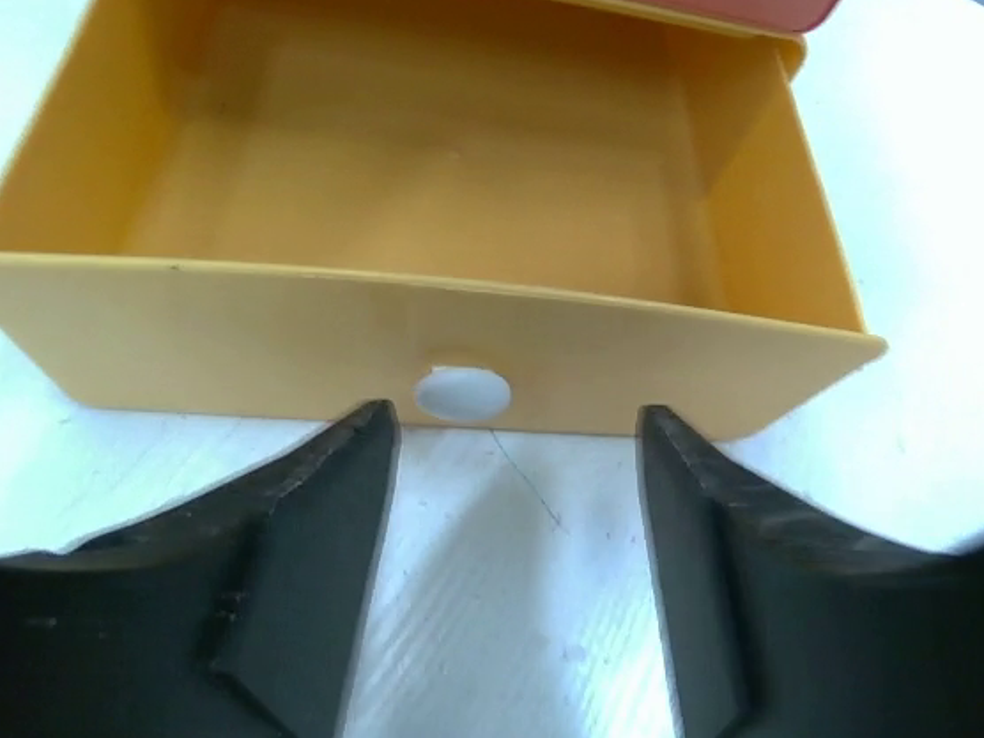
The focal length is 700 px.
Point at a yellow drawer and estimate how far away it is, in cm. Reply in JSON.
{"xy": [307, 179], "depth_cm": 21.6}
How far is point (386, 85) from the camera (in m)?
0.244
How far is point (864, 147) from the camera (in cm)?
29.5
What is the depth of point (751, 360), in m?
0.158
